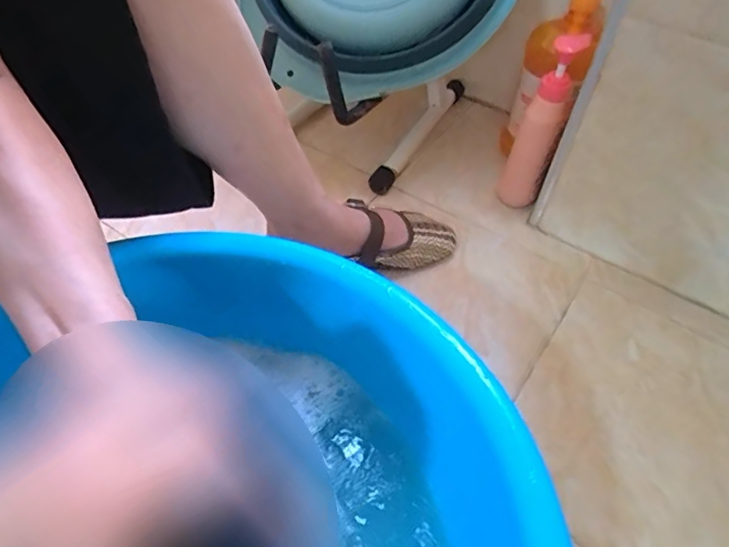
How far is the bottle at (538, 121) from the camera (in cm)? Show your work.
Edges: (576, 33), (511, 207)
Real span: about 24.4 cm
Span in the image = sqrt((576 - 511)^2 + (207 - 33)^2) = 186 px
Focal length: about 510 px
Depth = focal length * real span / span in the image = 510 * 24.4 / 186 = 66.9 cm
